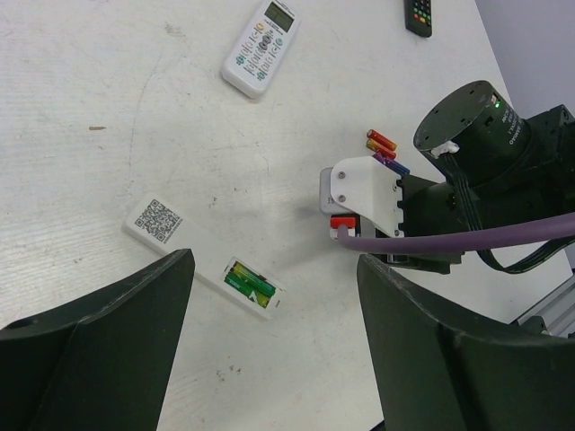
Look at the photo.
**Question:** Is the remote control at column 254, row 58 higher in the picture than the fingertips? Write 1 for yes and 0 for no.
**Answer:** 1

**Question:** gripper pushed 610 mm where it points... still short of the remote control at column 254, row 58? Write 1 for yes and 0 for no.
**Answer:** 0

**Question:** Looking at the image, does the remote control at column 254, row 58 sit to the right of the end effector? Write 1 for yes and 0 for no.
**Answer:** 0

